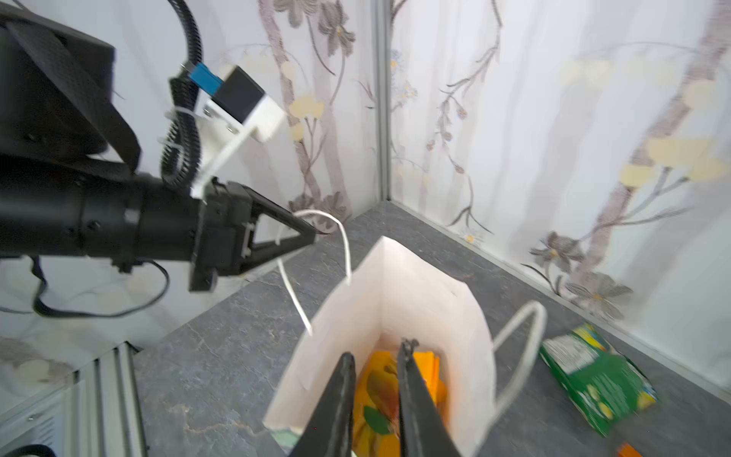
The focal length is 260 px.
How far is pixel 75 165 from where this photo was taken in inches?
5.97

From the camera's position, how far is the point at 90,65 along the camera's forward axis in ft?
0.46

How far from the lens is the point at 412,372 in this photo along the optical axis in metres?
0.08

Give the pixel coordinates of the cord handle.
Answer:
(346, 249)

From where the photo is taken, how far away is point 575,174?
0.48 meters

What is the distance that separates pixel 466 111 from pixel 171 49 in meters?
0.55

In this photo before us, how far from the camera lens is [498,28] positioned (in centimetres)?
46.9

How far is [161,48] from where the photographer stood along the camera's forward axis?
1.291 feet

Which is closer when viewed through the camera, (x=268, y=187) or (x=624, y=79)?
(x=624, y=79)

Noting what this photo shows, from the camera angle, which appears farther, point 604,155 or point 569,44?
point 604,155

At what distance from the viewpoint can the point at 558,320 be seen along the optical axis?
1.722 ft

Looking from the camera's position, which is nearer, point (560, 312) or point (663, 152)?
point (663, 152)

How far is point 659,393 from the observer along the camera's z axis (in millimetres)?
422

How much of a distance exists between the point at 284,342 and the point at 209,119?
0.45 meters

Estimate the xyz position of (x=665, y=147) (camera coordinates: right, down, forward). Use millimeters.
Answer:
(431, -100, 383)

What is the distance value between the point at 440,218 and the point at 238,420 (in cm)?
62.5

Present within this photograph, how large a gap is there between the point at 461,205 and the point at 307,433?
0.68 metres

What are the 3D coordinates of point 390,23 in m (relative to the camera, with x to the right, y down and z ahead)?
(0.035, -0.433, 0.611)
